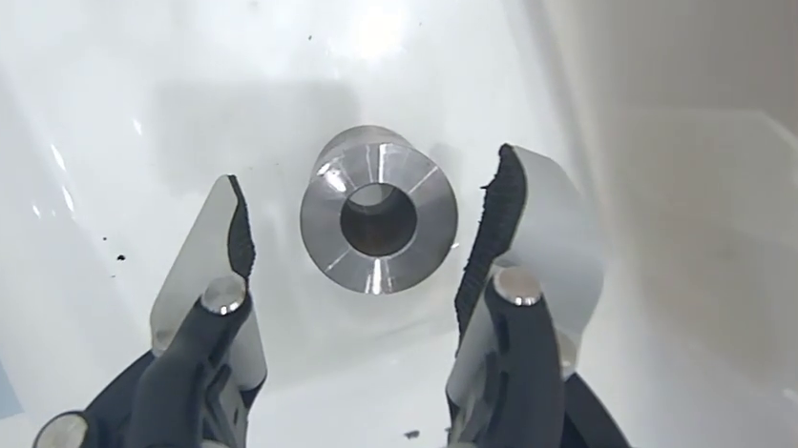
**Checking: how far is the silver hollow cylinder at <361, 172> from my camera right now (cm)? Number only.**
11.0

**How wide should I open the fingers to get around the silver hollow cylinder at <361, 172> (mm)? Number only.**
37

